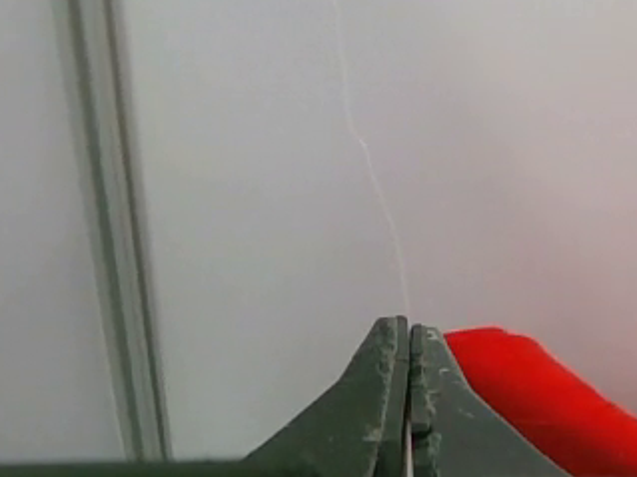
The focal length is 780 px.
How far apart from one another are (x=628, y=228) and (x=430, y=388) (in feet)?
1.42

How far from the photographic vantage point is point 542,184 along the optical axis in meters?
0.50

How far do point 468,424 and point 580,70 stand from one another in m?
0.41

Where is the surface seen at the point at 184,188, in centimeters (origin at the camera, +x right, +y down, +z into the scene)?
(-9.4, -3.6, 58.0)

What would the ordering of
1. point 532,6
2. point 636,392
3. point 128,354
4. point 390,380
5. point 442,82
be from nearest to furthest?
point 390,380 → point 532,6 → point 442,82 → point 636,392 → point 128,354

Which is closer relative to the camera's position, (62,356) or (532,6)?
(532,6)

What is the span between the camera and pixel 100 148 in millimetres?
555

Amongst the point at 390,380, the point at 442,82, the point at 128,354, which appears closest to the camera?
the point at 390,380

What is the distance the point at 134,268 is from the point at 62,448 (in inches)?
5.44

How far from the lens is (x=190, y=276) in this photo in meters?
0.62

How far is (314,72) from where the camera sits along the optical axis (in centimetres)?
50.9

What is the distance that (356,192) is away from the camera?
0.54m

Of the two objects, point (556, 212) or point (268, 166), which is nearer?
point (556, 212)

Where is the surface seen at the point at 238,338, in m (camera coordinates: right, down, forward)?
(-0.061, 0.079, 0.632)

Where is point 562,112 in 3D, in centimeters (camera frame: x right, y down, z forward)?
(15.3, -7.9, 47.4)

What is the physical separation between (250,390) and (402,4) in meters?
0.34

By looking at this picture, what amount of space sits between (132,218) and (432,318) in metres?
0.23

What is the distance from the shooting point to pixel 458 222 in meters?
0.53

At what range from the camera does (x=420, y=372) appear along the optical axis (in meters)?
0.12

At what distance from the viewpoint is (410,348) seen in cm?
13.1

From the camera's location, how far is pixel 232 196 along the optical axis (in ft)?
1.87

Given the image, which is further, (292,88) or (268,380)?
(268,380)

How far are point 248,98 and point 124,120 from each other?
3.61 inches
